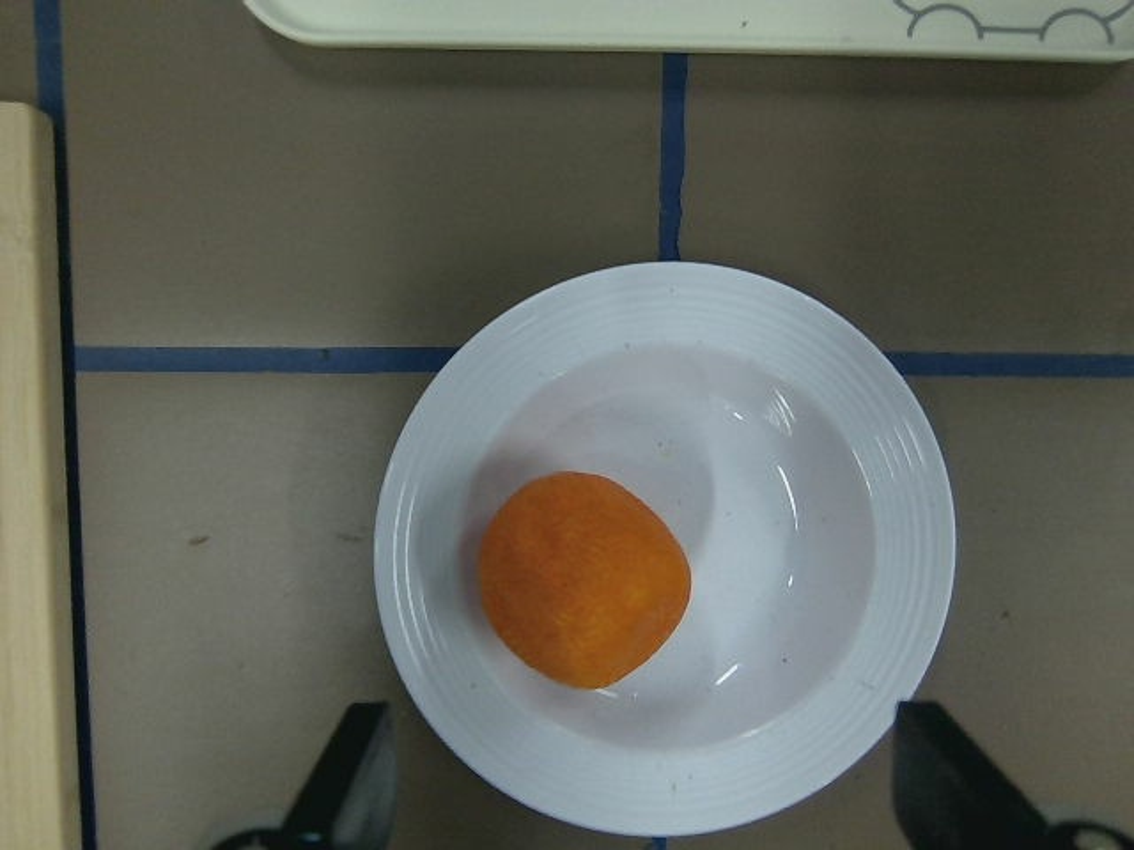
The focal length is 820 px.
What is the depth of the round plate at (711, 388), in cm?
33.2
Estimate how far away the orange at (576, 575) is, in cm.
31.0
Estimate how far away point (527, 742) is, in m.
0.340
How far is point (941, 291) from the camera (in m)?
0.359
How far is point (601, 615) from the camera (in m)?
0.299
